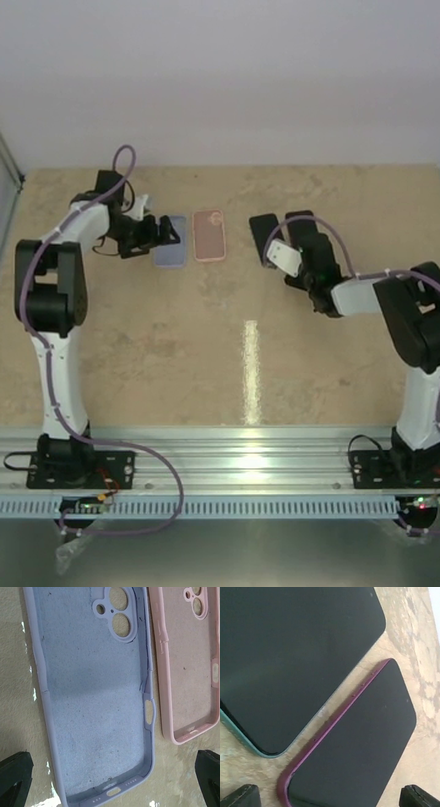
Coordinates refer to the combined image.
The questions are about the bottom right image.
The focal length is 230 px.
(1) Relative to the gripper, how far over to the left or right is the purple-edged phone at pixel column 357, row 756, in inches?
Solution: 0.7in to the right.
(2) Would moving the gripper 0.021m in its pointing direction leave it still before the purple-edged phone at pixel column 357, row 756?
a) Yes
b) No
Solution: a
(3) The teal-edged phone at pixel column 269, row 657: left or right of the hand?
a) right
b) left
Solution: b
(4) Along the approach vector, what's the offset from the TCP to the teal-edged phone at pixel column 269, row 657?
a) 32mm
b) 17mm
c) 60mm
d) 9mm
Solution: a
